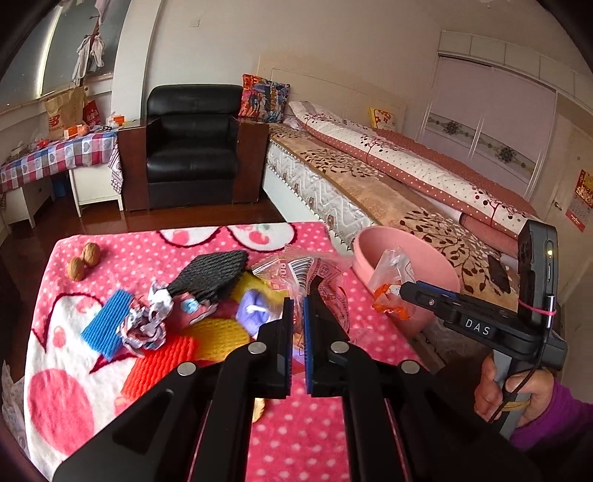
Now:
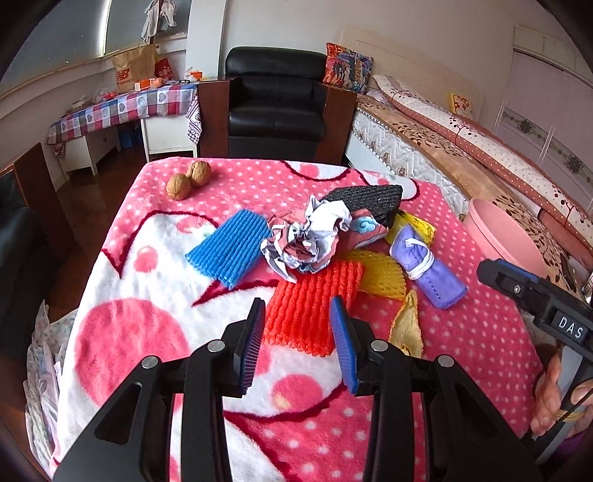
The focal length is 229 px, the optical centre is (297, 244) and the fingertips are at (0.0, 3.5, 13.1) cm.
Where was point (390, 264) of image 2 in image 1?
[236, 330]
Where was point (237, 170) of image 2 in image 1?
[121, 246]
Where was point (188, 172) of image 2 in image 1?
[82, 254]
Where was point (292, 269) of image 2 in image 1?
[138, 348]
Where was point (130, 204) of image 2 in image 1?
[45, 288]
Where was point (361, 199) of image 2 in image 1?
[210, 269]
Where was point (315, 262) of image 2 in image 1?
[156, 340]
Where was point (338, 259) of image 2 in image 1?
[176, 335]
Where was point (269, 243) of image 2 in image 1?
[120, 329]
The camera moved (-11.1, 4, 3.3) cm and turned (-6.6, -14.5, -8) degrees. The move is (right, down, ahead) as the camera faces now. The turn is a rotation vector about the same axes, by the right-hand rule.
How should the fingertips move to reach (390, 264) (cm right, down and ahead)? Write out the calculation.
In image 1: (236, 330)
Lens distortion: too large to triangulate
Estimated depth: about 22.1 cm
Right of the camera: about 9.6 cm
Down from the camera: about 2.1 cm
Offset = (right, down, depth) - fingertips = (9.6, 2.1, 22.1) - (0.0, 3.5, 13.1) = (9.6, -1.4, 9.0) cm
Would the fingertips close on that exact spot? no
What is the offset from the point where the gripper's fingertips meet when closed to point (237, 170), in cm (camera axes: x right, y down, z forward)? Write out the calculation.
In image 1: (121, 246)
Lens distortion: too large to triangulate
Estimated depth: about 31.1 cm
Right of the camera: about -8.6 cm
Down from the camera: about -10.7 cm
Offset = (right, down, depth) - fingertips = (-8.6, -10.7, 31.1) - (0.0, 3.5, 13.1) = (-8.6, -14.2, 18.0) cm
Would the fingertips close on that exact spot? no
